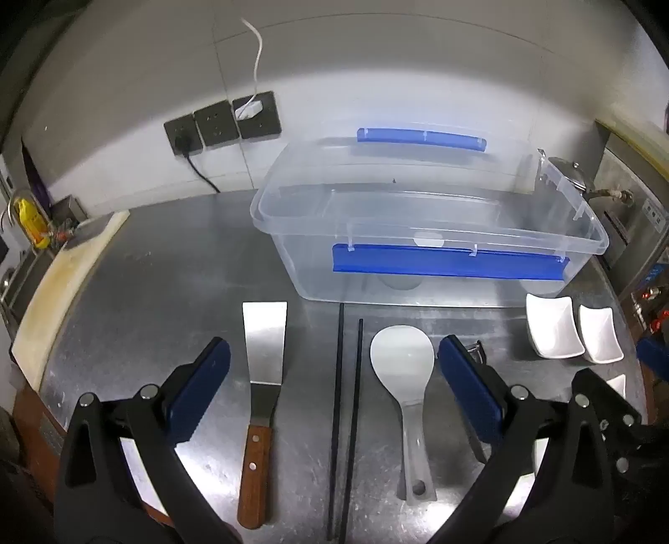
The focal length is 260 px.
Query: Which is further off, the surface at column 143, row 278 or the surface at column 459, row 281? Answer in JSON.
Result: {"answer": "surface at column 143, row 278"}
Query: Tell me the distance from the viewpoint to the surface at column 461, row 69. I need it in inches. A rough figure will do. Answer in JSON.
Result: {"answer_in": 11}
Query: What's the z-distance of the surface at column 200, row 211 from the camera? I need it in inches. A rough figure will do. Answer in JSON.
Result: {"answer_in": 21}
